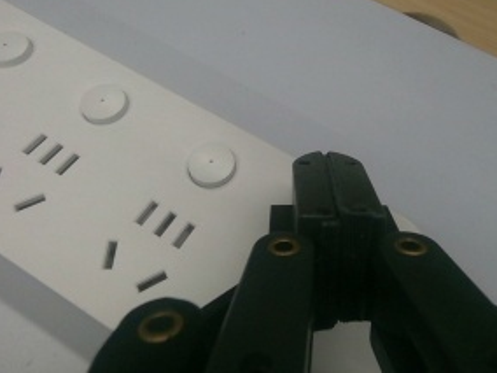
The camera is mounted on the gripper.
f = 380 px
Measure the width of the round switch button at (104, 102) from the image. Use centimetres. 1.4
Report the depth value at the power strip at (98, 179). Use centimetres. 10.9
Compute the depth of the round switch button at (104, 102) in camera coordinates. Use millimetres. 120
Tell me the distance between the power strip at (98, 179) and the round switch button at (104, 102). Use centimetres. 2.7
